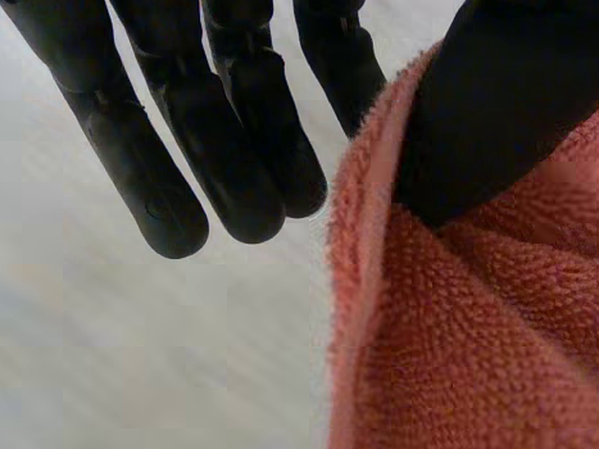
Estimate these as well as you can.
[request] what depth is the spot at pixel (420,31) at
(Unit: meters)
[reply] 0.644 m.
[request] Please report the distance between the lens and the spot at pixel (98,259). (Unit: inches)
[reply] 20.8 in.
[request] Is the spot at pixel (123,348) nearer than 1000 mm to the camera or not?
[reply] Yes.
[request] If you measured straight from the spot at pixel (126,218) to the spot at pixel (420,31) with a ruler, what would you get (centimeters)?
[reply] 42.6 cm.
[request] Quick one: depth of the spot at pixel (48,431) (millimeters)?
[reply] 495 mm.
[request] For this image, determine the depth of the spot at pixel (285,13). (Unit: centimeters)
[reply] 61.2 cm.
